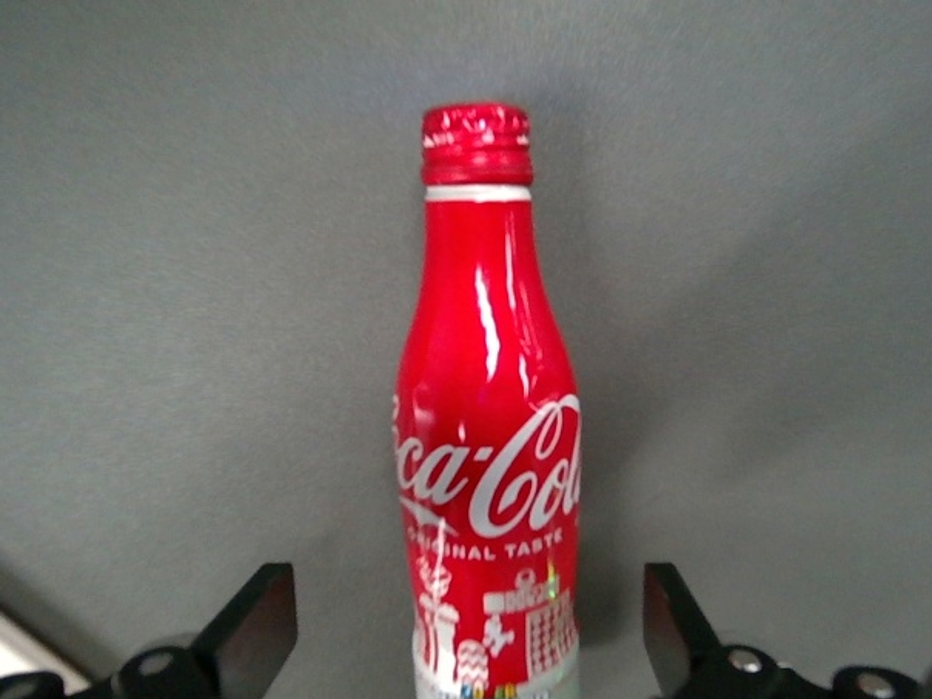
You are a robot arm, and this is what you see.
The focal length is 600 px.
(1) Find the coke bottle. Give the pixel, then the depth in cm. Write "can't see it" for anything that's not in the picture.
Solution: 489,445, 13.7 cm
